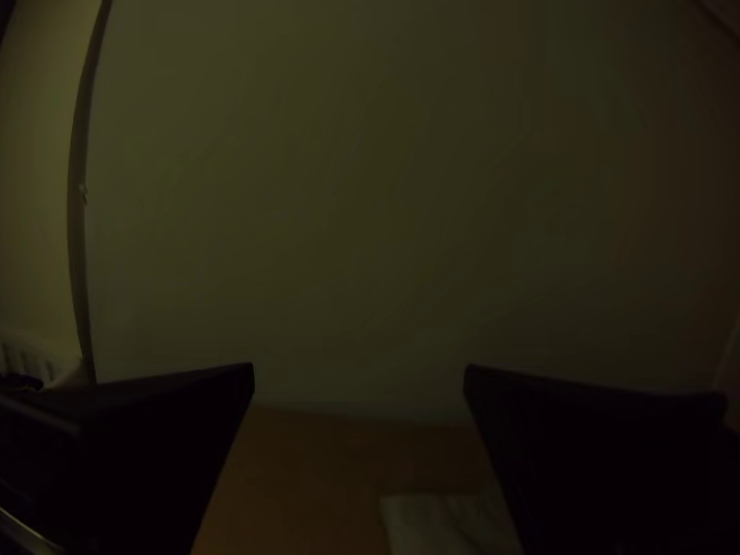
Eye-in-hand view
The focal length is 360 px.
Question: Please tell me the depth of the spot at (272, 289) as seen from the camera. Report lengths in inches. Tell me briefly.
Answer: The camera is 24.6 in from the spot at (272, 289).

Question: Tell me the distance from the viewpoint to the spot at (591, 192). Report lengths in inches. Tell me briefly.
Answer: Depth: 23.2 in.

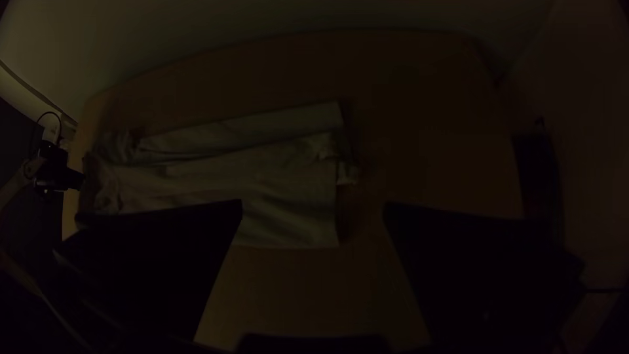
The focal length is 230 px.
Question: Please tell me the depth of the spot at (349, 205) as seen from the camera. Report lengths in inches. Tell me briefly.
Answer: The camera is 11.1 in from the spot at (349, 205).

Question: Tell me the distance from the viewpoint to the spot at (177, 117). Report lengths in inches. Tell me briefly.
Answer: Depth: 14.6 in.

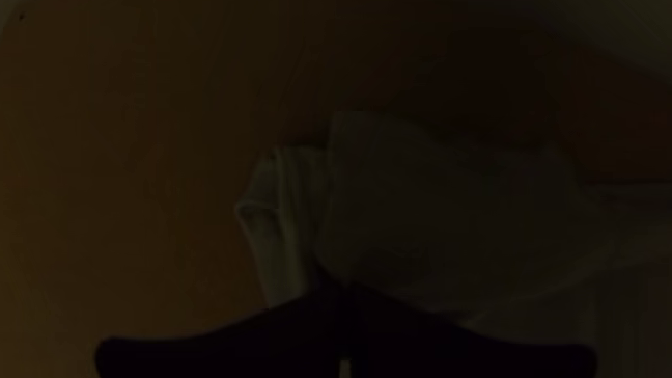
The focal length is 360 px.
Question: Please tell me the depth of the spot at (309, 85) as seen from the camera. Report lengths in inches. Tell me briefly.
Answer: The camera is 10.0 in from the spot at (309, 85).

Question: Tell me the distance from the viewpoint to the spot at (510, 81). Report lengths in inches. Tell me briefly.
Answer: Depth: 11.5 in.

